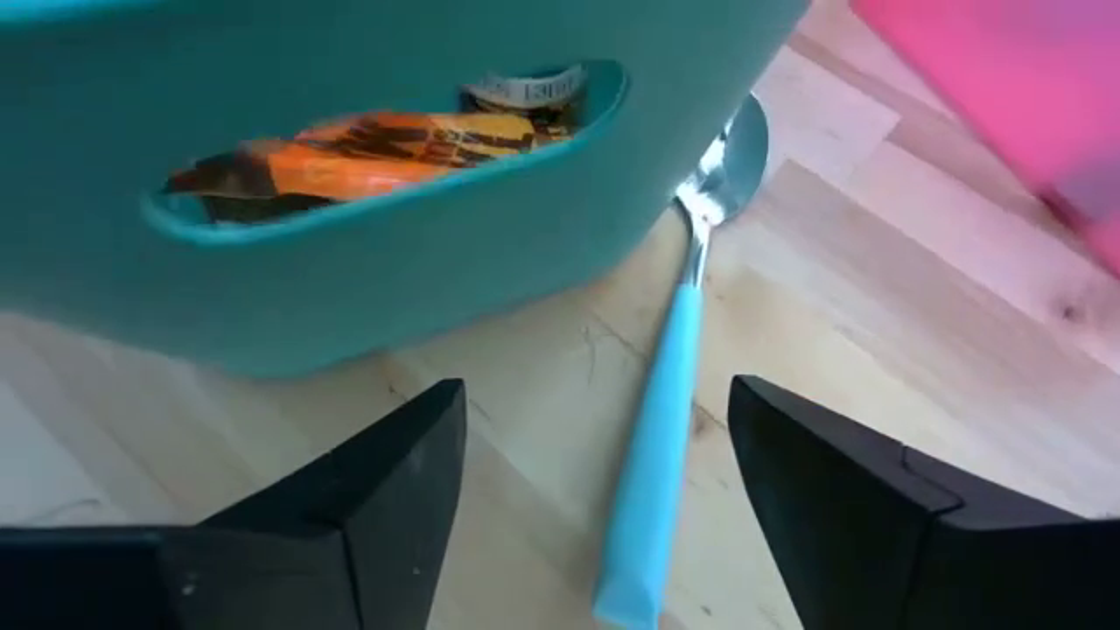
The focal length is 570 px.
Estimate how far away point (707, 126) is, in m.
0.101
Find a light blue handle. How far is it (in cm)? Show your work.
Location: (648, 499)
Edges: (630, 451), (684, 461)
Size in pixels = sqrt((684 - 630)^2 + (461 - 451)^2) = 55 px
Real size ≈ 1.3 cm
Depth = focal length * real size / size in pixels = 570 * 1.3 / 55 = 13.5 cm
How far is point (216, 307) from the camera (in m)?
0.095
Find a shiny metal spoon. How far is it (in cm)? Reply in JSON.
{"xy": [718, 189], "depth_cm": 17.9}
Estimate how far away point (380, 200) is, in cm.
8.3
